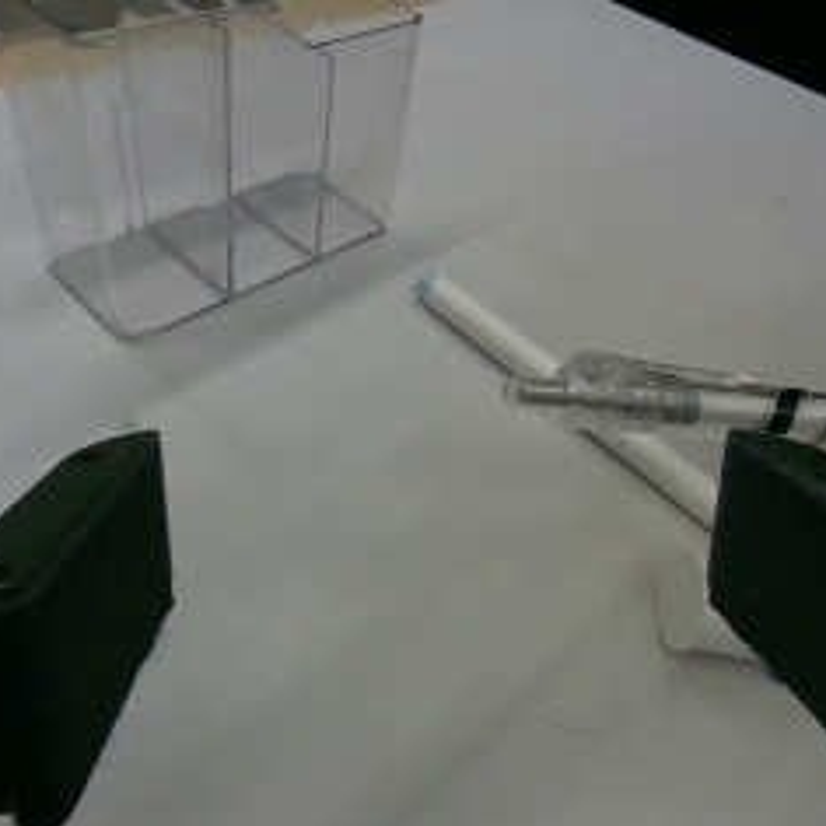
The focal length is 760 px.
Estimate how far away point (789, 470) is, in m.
0.085
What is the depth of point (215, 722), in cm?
17.6
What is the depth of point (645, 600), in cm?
21.4
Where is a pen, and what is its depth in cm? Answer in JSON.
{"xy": [610, 393], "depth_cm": 13.7}
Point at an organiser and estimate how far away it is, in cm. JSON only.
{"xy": [208, 113], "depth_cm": 22.0}
